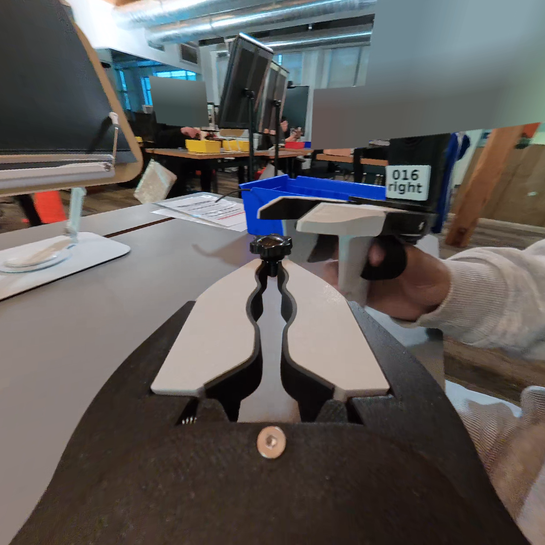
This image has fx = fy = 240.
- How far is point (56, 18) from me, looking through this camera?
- roughly 33.3cm
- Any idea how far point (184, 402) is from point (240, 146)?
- roughly 316.5cm
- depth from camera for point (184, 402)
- roughly 6.1cm
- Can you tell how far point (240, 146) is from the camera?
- roughly 283.6cm
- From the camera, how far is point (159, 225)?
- roughly 56.0cm
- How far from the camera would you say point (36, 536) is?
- roughly 4.1cm
